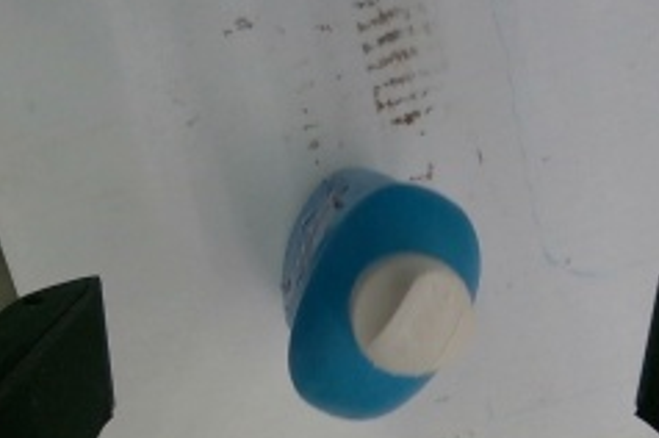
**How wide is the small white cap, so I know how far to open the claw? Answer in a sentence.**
That'd be about 3.3cm.

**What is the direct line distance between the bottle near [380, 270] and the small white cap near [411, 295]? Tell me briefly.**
1.2cm or so.

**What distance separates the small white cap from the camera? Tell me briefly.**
Approximately 16.4cm.

